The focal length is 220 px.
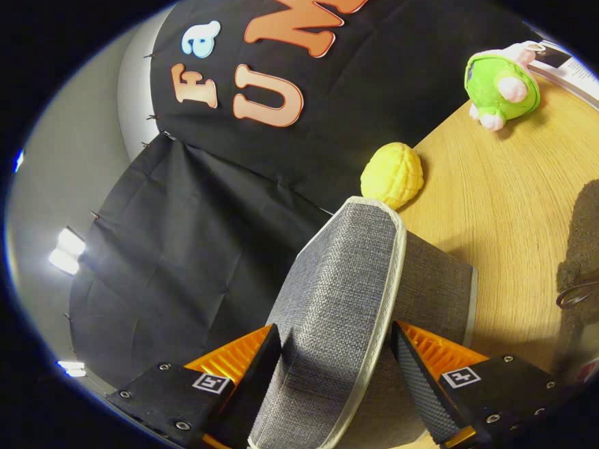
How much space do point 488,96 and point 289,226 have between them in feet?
3.074

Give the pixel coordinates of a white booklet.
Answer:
(580,75)

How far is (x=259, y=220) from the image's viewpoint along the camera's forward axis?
105.9 cm

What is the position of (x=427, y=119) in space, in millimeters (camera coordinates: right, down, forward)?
(354, -360, 507)

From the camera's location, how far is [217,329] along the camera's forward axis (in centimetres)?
87.4

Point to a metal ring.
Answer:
(573, 297)

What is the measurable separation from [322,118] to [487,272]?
720 mm

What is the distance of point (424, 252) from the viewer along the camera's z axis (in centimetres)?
16.5

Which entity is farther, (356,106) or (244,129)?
(244,129)

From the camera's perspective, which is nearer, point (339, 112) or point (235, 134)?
point (339, 112)

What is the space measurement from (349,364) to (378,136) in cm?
73.5

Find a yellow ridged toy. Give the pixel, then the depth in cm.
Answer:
(392,175), 39.0 cm

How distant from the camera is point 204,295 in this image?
92.9 centimetres

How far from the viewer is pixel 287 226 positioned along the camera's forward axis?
1.031 meters

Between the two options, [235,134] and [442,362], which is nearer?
[442,362]

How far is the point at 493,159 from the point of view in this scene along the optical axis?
0.227m

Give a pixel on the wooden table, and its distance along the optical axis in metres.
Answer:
(506, 204), 0.184 metres

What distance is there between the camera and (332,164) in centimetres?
87.1

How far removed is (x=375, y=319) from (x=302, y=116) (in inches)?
31.17

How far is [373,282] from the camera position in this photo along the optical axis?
0.126 m

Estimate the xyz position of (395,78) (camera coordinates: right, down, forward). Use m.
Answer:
(0.236, -0.464, 0.441)
